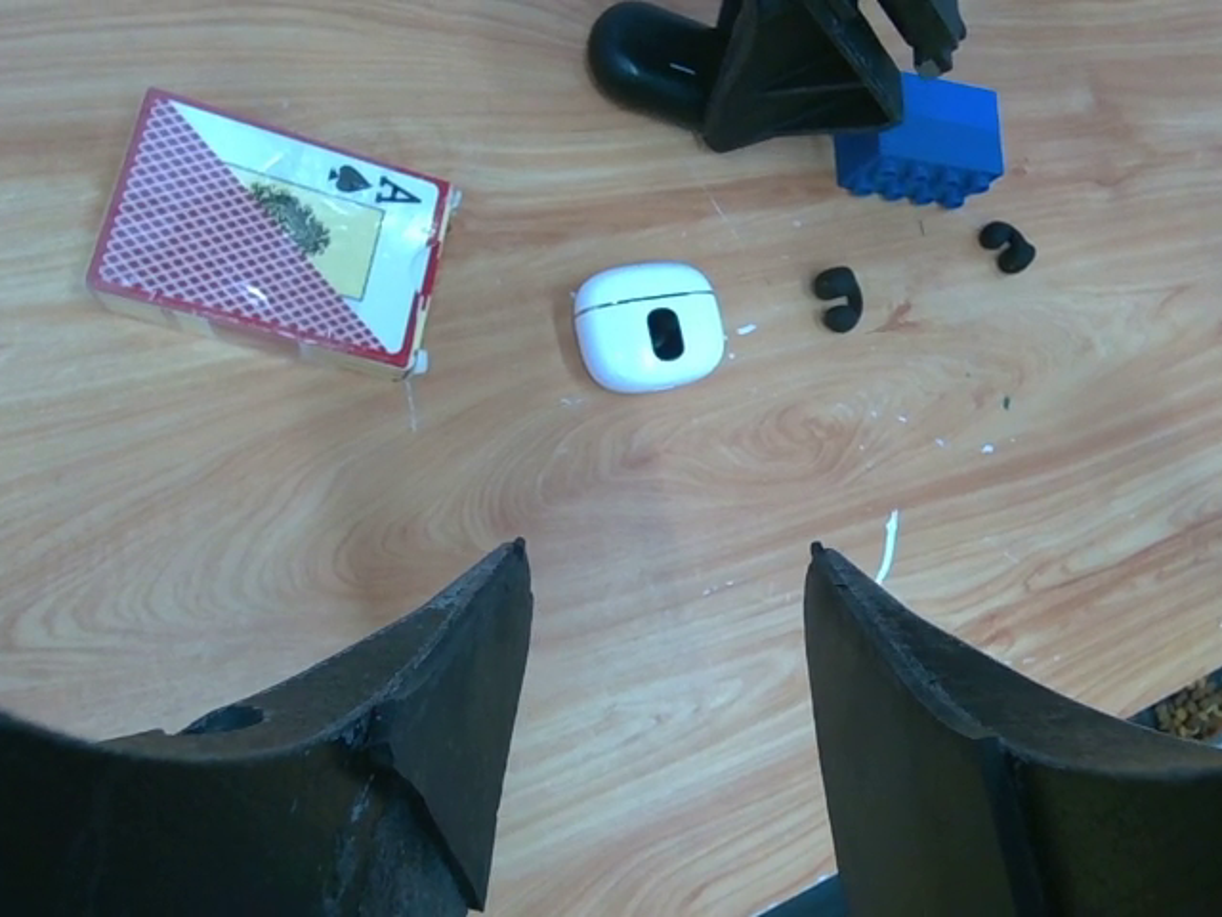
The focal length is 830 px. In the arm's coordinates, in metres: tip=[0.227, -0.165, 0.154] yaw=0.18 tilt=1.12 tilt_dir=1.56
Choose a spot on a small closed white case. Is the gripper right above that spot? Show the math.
Small closed white case: at (650, 327)
Going straight down, the gripper lands at: (515, 590)
Gap right in the picture ≈ 0.038 m
Gap up in the picture ≈ 0.090 m
Picture right, in the arm's axes = (cos(yaw), sin(yaw)) = (cos(0.18), sin(0.18)) = (0.984, 0.179)
Picture up, in the arm's axes = (-sin(yaw), cos(yaw)) = (-0.179, 0.984)
Move = gap right × picture right + gap up × picture up = 0.038 × (0.984, 0.179) + 0.090 × (-0.179, 0.984) = (0.021, 0.095) m
Target = tip + move = (0.227, -0.165) + (0.021, 0.095) = (0.248, -0.070) m
Distance to move = √(0.021² + 0.095²) = 0.097 m
Lined up (within 0.02 m)? 0.097 ≥ 0.02, so no
